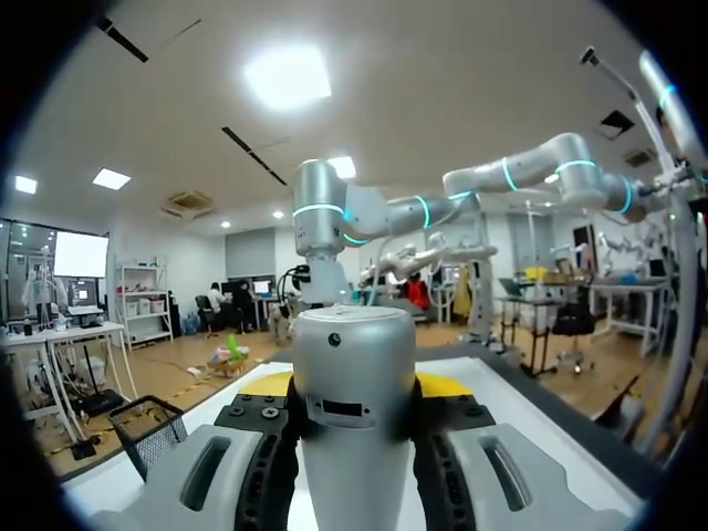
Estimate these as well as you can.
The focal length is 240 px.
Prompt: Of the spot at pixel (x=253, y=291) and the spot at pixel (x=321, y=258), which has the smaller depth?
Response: The spot at pixel (x=321, y=258)

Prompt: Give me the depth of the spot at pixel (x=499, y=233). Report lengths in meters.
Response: 4.89 m

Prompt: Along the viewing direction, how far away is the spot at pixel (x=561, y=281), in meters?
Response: 2.97 m

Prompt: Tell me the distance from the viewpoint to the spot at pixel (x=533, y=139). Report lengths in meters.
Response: 2.06 m

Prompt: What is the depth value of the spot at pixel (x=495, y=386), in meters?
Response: 0.37 m

